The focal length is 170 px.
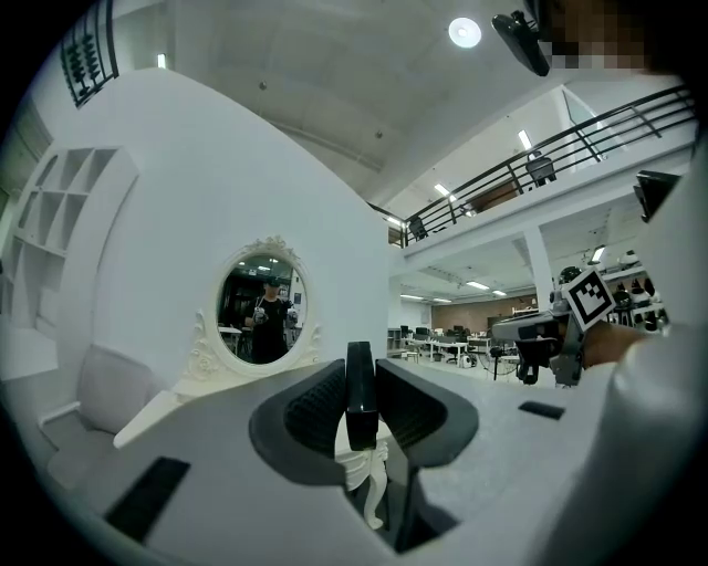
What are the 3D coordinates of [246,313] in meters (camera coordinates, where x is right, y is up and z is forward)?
(-0.549, -0.163, 0.726)

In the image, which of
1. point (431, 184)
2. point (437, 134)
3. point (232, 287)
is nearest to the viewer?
point (232, 287)

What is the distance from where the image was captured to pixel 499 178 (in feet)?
7.139

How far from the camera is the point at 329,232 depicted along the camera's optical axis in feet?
3.496

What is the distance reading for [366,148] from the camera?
3889 millimetres

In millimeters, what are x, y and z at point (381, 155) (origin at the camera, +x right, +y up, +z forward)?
(657, 3529, 4029)

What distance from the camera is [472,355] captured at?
186.10 inches

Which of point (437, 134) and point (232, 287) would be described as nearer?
point (232, 287)

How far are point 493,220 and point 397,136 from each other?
3.179m

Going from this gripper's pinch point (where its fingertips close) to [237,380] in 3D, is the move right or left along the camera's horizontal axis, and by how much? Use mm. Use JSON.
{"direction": "left", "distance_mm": 567}

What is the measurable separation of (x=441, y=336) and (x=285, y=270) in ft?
18.981

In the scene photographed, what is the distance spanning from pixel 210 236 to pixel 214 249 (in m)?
0.080

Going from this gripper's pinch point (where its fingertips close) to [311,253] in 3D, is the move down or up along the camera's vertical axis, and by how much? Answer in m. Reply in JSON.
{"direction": "up", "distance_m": 0.215}

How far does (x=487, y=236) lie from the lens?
218.4cm

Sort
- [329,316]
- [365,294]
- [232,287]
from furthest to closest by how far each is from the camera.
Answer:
[365,294] > [329,316] > [232,287]

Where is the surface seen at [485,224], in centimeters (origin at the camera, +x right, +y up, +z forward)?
(200.0, 87.5, 218.2)

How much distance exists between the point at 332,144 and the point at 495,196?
4172 millimetres

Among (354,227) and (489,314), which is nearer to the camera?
(354,227)

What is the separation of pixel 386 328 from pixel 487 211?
8.225 feet

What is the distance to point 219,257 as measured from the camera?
2.235ft

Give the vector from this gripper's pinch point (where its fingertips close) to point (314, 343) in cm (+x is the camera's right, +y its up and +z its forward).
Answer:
(-24.0, -28.7, 74.5)

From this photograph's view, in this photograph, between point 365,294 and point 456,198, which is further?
point 456,198

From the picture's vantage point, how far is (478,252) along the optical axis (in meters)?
2.695

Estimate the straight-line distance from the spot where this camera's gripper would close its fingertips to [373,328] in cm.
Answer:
105.0

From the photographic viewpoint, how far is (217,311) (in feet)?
2.109

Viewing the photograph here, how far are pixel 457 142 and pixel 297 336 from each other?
470.5 cm

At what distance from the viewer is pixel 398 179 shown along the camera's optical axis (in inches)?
170.84
